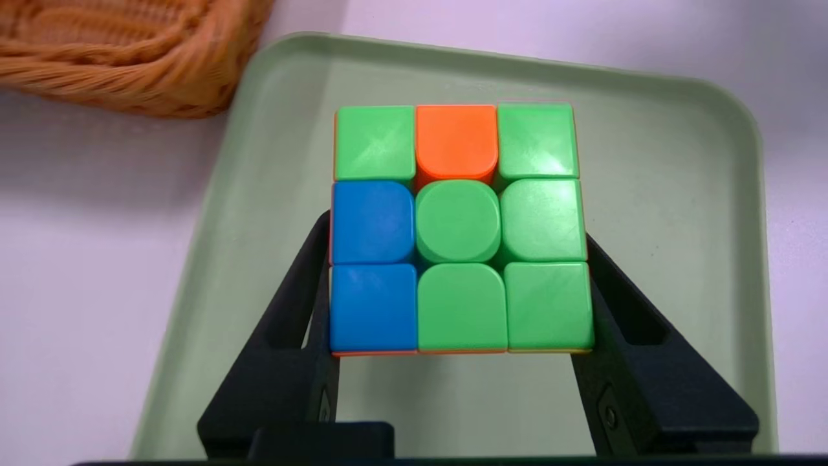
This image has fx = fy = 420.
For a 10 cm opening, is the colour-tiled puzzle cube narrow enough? Yes
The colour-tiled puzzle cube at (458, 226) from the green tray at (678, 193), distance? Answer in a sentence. A string stretched from the colour-tiled puzzle cube to the green tray would measure 17.0 cm.
